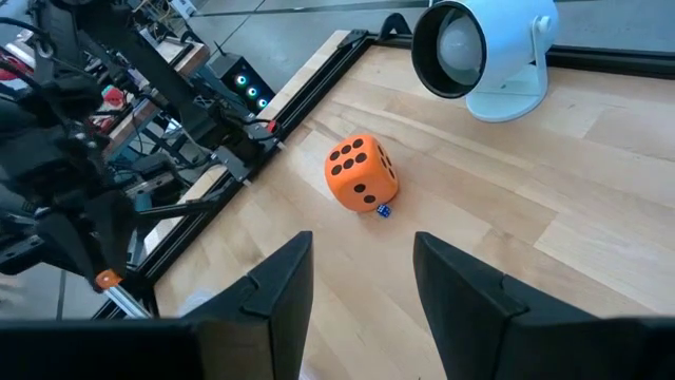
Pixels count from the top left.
### How far is the lone orange die located at x=362, y=172 located from point x=670, y=139 in mm? Answer in a sentence.
distance from the lone orange die located at x=362, y=172 to point x=670, y=139 is roughly 319 mm

### Okay, the lone orange die located at x=362, y=172 versus point x=224, y=181: which one's closer to the camera? Answer in a sentence.
Looking at the lone orange die located at x=362, y=172 and point x=224, y=181, the camera sits closer to the lone orange die located at x=362, y=172.

### Judging from the image, how far is point x=112, y=181 from point x=328, y=90 in mm? Answer in a sentence.
The segment joining point x=112, y=181 and point x=328, y=90 has a length of 531 mm.

### Distance of point x=264, y=65 from the lens in mm? Tell me briefly.
Looking through the camera, point x=264, y=65 is about 3528 mm away.

### Guess how far point x=670, y=139 is from the lens. Report lengths in mm. Answer in a sentence.
In this image, the depth of point x=670, y=139 is roughly 338 mm.

### distance from camera to point x=195, y=58 in mm? Answer in a sentence.
The distance between the camera and point x=195, y=58 comes out to 1755 mm.

### How far does point x=112, y=181 lie from the point of view of this shot in mm? Tell me briefly.
The distance from the camera to point x=112, y=181 is 322 mm.

### how far away is point x=195, y=58 from point x=224, y=181
Report lengths in mm. Tell me briefly.
Between point x=224, y=181 and point x=195, y=58, the distance is 1275 mm.

